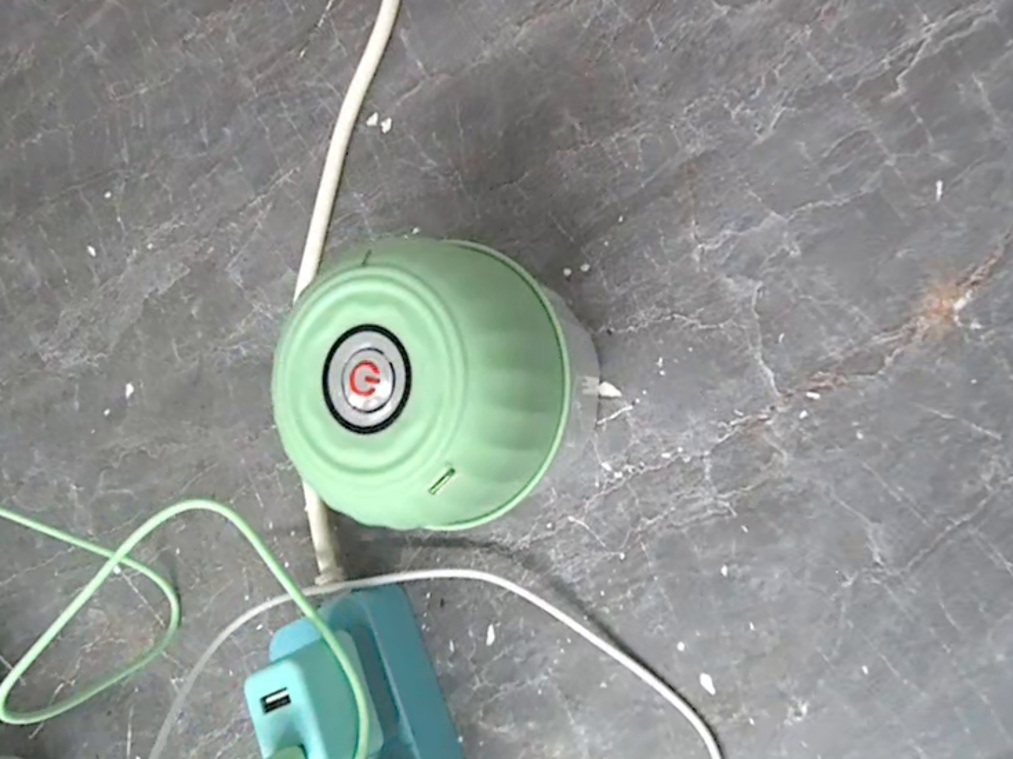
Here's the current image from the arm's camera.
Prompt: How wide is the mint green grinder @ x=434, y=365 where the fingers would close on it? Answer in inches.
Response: 3.4 in

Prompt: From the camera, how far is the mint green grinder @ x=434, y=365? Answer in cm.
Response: 25.7 cm

